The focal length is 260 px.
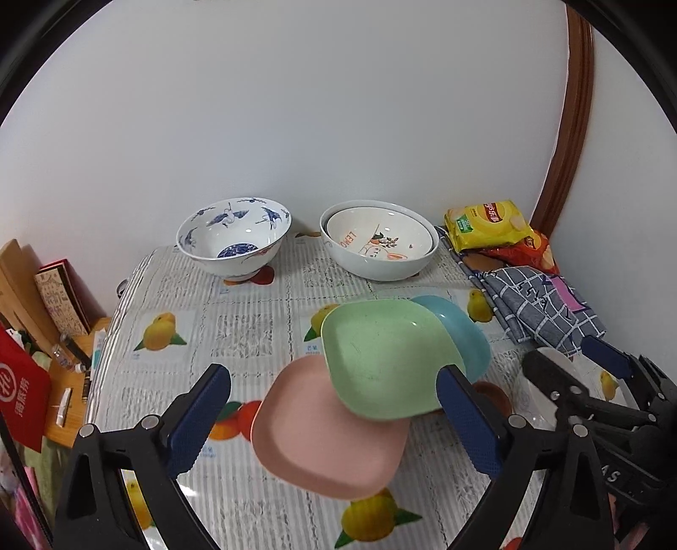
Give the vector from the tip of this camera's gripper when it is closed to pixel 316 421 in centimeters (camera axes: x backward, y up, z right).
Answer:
(-11.7, -9.6, -1.8)

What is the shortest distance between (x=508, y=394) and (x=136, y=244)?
716 mm

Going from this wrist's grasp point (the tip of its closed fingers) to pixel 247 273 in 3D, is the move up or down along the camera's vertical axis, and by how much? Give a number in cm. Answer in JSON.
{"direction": "up", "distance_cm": 6.5}

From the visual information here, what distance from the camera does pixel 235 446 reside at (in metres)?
0.22

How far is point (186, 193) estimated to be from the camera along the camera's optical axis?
399mm

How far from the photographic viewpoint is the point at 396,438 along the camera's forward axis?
0.725ft

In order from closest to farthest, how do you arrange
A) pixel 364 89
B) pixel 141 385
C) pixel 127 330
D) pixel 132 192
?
pixel 141 385 → pixel 127 330 → pixel 364 89 → pixel 132 192

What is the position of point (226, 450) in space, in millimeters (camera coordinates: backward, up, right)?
(-216, -159, -110)

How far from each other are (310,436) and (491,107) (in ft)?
2.11

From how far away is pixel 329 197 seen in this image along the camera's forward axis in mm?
470

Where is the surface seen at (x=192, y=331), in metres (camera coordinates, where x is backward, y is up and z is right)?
(-0.315, -0.050, -0.192)

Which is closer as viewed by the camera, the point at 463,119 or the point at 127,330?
the point at 127,330

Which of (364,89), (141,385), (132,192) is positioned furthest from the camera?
(132,192)

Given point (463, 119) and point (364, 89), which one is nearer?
point (364, 89)

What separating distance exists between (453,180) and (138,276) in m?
0.66

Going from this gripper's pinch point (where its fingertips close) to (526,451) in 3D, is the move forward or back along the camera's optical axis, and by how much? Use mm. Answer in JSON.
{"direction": "back", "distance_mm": 79}

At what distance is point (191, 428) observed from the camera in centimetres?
7.3

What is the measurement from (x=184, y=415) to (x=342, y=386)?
0.17 metres

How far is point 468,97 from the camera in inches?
13.59

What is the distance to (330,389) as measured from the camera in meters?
0.27

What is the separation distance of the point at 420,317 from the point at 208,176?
16.22 inches

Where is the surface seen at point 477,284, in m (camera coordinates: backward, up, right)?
(-0.413, 0.017, 0.253)

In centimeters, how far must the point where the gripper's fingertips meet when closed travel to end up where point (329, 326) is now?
14.6

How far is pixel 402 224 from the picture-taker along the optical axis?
46.6 centimetres

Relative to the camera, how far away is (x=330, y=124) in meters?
0.37

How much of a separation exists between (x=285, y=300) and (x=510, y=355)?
0.34 metres

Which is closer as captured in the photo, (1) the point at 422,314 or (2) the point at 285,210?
(1) the point at 422,314
